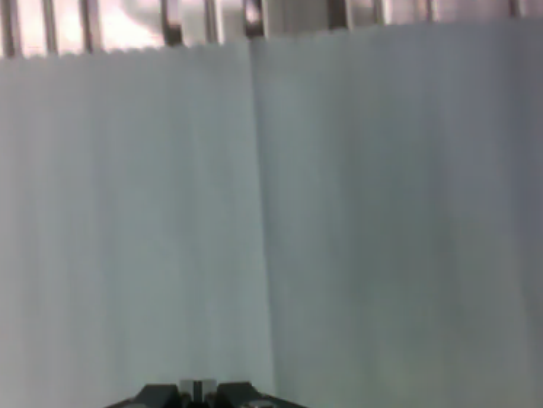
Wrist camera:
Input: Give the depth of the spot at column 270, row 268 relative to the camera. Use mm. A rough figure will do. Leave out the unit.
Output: 317
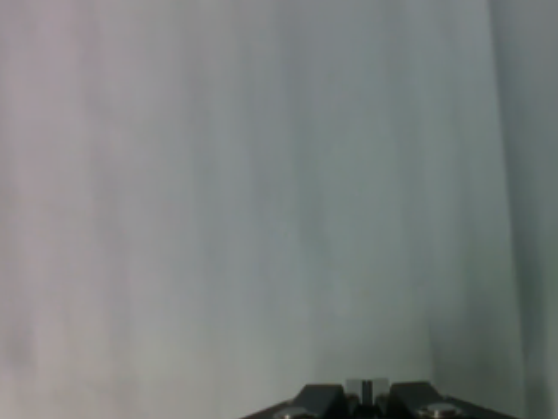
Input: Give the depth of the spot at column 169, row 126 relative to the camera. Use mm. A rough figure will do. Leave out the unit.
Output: 309
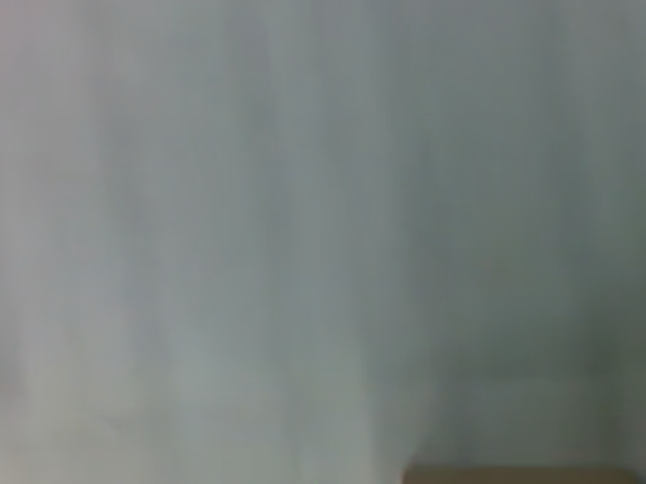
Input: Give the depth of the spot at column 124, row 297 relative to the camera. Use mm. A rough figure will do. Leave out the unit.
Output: 295
